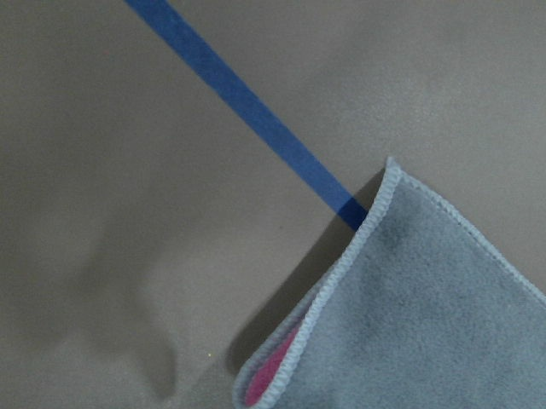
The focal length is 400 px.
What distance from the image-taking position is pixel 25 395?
145 millimetres

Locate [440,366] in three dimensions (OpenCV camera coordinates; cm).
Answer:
(8.2, 7.9, 19.4)

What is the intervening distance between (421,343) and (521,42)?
0.498 ft

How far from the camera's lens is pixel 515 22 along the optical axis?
18.5cm

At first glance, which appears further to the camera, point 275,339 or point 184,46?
point 275,339

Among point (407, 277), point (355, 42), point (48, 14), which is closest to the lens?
point (48, 14)

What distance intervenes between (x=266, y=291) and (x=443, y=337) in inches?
3.67

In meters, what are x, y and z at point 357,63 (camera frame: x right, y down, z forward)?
(0.035, -0.059, 0.164)

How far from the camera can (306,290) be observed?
174 mm

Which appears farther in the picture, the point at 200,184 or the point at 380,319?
the point at 380,319

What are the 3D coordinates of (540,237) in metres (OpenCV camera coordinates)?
(0.144, 0.017, 0.212)

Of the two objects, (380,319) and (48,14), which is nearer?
(48,14)

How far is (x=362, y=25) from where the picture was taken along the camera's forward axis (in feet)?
0.532

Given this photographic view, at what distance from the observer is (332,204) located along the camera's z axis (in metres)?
0.171

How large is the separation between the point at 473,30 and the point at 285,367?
17.2 centimetres

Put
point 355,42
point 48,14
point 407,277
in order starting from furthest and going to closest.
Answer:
point 407,277 > point 355,42 > point 48,14

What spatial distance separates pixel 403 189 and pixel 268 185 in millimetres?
64

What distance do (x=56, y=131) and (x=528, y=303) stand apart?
236mm

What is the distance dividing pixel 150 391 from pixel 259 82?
13.1cm

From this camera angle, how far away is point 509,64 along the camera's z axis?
0.188 m

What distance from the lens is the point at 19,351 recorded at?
142 mm

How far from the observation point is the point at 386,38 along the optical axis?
0.166 metres

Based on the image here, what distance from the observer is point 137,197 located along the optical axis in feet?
0.479
